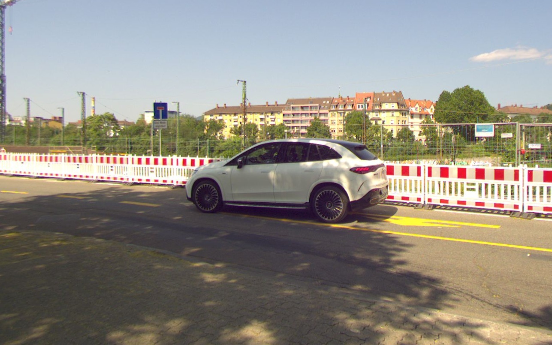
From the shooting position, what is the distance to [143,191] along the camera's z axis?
1430cm

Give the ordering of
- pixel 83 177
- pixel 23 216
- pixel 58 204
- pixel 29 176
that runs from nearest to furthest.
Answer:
pixel 23 216 → pixel 58 204 → pixel 83 177 → pixel 29 176

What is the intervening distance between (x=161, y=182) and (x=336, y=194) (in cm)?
861

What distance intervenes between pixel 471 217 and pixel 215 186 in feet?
18.7

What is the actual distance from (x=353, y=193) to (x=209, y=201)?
136 inches

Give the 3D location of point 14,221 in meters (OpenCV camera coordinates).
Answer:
(-5.52, 0.98, 9.52)

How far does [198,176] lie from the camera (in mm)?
10094

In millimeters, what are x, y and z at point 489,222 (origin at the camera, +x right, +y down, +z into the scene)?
(4413, 989, 8589)

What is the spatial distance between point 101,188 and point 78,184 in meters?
2.18

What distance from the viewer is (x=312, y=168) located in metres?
8.83

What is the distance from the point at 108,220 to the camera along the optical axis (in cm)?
945

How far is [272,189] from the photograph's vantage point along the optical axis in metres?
9.25

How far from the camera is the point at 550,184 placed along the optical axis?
898 centimetres

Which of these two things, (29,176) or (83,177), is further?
(29,176)

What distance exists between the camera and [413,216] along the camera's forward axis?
906 centimetres

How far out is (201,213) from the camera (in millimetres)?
9971

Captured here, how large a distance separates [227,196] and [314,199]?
209 cm

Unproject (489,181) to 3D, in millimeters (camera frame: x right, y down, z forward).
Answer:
(4976, 215, 9659)

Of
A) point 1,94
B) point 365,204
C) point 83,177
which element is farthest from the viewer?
point 1,94

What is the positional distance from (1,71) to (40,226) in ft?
269

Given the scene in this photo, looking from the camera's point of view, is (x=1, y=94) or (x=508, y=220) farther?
(x=1, y=94)

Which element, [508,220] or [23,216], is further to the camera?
[23,216]

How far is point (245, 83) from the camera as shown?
60.6m
